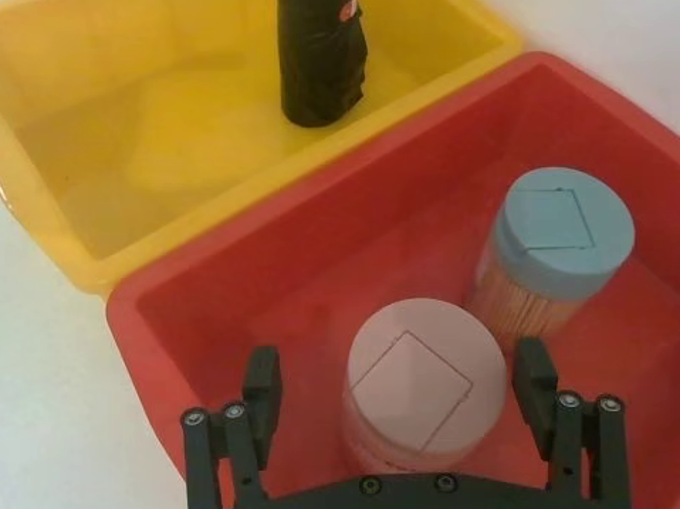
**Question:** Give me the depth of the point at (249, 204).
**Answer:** Approx. 21.5 cm.

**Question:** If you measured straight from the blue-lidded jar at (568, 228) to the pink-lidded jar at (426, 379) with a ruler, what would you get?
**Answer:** Approx. 7.8 cm.

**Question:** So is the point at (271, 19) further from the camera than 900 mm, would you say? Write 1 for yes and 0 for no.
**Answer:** 0

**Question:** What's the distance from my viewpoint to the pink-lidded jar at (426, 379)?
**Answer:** Approx. 16.9 cm.

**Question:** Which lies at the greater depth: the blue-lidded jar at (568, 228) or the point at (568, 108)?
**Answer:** The point at (568, 108).

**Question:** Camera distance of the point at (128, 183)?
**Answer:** Approx. 30.0 cm.

